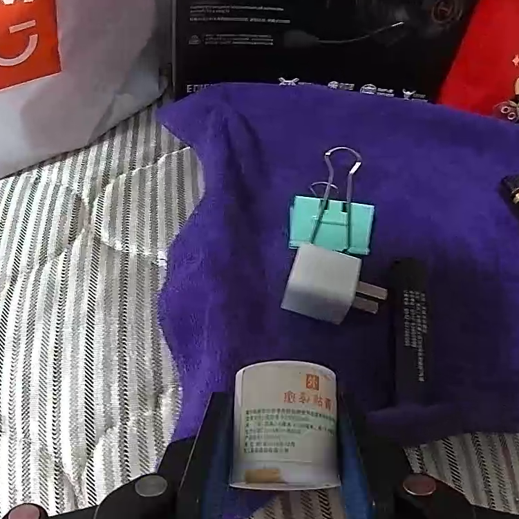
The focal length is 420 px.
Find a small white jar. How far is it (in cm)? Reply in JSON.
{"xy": [285, 425], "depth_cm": 9.9}
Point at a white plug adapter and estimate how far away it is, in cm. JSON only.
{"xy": [322, 285], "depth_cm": 17.8}
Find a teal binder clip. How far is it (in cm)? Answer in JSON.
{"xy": [332, 223], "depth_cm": 21.3}
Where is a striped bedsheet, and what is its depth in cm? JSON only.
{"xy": [12, 314], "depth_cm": 18.2}
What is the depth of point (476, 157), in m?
0.279
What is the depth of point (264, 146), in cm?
24.1
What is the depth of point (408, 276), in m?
0.206
